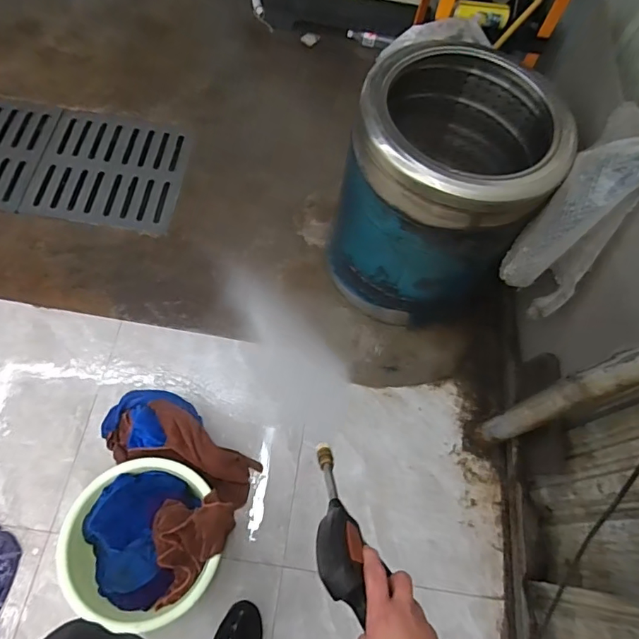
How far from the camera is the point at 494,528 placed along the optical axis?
52.57 inches

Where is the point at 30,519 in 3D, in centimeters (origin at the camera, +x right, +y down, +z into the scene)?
(-72.5, 50.1, 119.8)

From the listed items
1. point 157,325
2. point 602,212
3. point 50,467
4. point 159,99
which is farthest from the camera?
point 159,99

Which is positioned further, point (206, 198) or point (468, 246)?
point (206, 198)

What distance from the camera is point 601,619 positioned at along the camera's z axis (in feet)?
3.360

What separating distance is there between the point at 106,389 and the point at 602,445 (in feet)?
4.125

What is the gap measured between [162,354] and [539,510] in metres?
1.158

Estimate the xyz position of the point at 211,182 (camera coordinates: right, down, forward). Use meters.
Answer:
(-0.389, -0.493, 1.723)

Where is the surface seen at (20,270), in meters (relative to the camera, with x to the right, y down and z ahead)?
(-0.926, -0.153, 1.482)

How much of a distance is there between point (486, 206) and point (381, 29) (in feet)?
4.761

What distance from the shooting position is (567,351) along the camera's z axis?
1197 millimetres

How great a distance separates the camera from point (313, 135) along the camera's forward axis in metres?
1.815

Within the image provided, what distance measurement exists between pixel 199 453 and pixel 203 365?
27.5 centimetres

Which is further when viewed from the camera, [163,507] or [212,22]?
[212,22]

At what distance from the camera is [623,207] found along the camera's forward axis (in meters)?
0.935

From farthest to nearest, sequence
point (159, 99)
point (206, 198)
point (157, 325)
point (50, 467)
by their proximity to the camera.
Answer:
point (159, 99) > point (206, 198) > point (157, 325) > point (50, 467)

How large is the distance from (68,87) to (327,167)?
3.394 feet

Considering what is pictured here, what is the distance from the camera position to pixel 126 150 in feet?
5.646

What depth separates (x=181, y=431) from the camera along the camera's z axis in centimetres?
123.1

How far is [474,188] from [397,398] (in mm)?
680

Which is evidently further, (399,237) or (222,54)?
(222,54)

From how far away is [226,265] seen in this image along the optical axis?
1573mm

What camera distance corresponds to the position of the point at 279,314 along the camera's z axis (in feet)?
4.710
